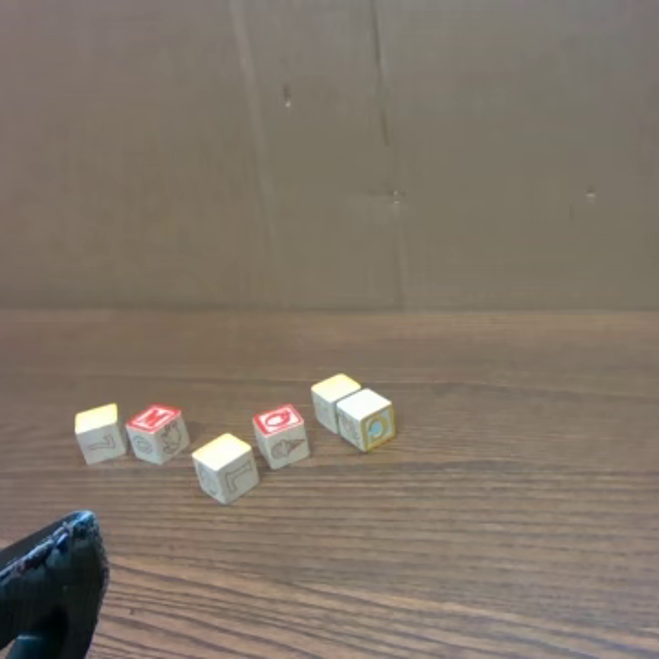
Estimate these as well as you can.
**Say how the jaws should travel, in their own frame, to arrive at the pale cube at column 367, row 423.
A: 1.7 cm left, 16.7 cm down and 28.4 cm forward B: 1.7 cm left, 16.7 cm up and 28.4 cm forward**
A

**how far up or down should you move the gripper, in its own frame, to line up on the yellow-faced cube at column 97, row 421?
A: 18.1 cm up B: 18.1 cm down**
B

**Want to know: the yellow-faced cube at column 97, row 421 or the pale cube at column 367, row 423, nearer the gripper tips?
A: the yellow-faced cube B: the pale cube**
B

